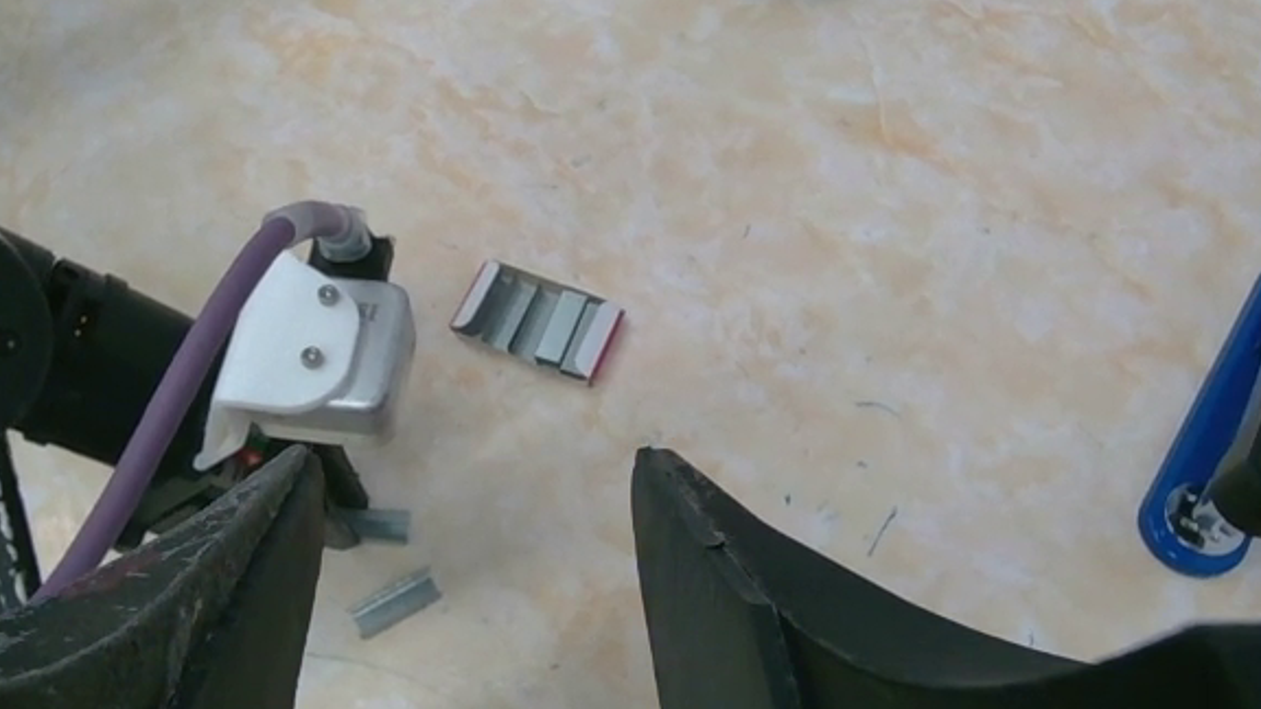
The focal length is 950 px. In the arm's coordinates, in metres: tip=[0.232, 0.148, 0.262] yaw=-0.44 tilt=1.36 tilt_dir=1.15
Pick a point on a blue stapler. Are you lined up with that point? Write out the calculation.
Blue stapler: pixel (1251, 473)
Spot straight below the gripper: (542, 694)
Offset right in the picture ≈ 0.249 m
Offset up in the picture ≈ 0.060 m
Picture right, in the arm's axes = (cos(yaw), sin(yaw)) = (cos(-0.44), sin(-0.44)) = (0.905, -0.426)
Picture up, in the arm's axes = (-sin(yaw), cos(yaw)) = (0.426, 0.905)
Move = offset right × picture right + offset up × picture up = 0.249 × (0.905, -0.426) + 0.060 × (0.426, 0.905) = (0.251, -0.052) m
Target = tip + move = (0.232, 0.148) + (0.251, -0.052) = (0.483, 0.096) m
Distance to move = √(0.251² + (-0.052)²) = 0.256 m
Lined up (within 0.02 m)? 0.256 ≥ 0.02, so no
